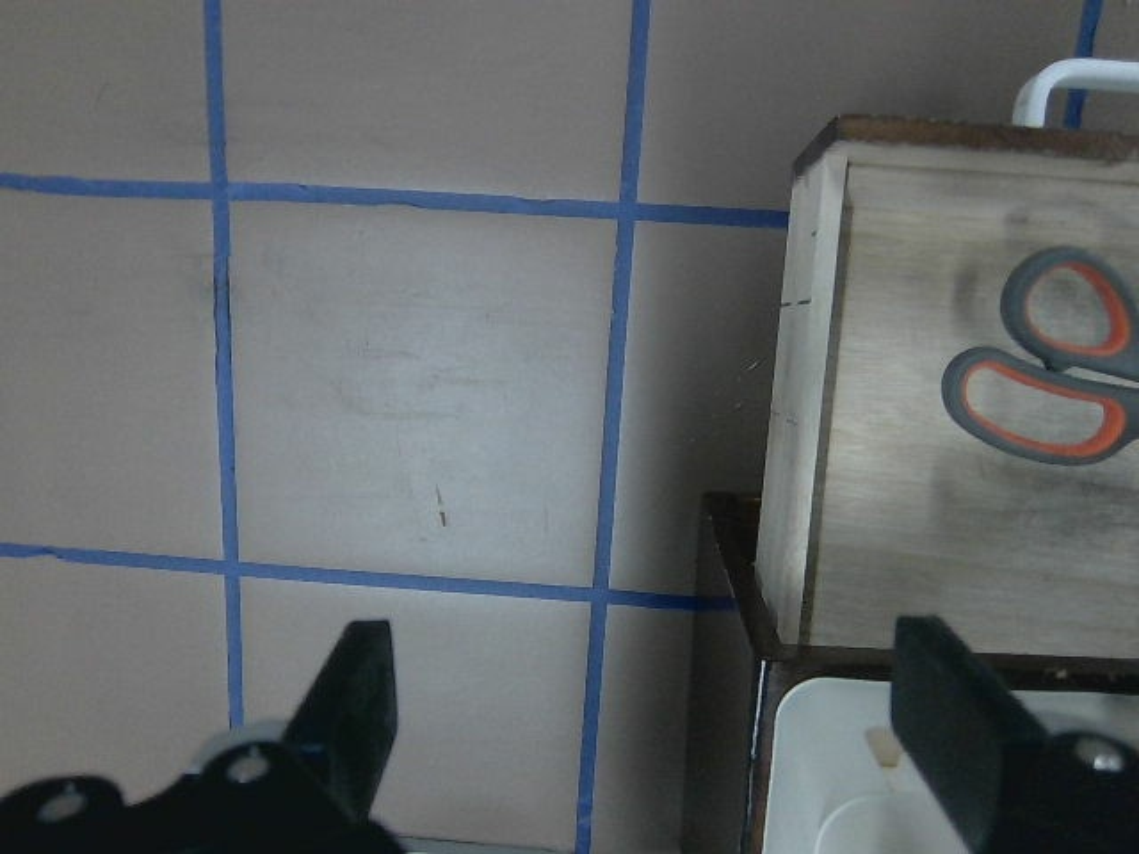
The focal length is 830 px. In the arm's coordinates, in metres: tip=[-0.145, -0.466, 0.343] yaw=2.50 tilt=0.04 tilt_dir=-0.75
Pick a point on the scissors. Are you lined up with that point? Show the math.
Scissors: pixel (1113, 356)
Going straight down, the gripper lands at: (638, 372)
Gap right in the image ≈ 0.207 m
Gap up in the image ≈ 0.022 m
Image right, in the arm's axes = (cos(yaw), sin(yaw)) = (cos(2.50), sin(2.50)) = (-0.801, 0.598)
Image up, in the arm's axes = (-sin(yaw), cos(yaw)) = (-0.598, -0.801)
Move = gap right * image right + gap up * image up = 0.207 * (-0.801, 0.598) + 0.022 * (-0.598, -0.801) = (-0.179, 0.106) m
Target = tip + move = (-0.145, -0.466) + (-0.179, 0.106) = (-0.324, -0.360) m
Distance to move = sqrt((-0.179)^2 + 0.106^2) = 0.208 m
Lined up (within 0.02 m)? 0.208 >= 0.02, so no
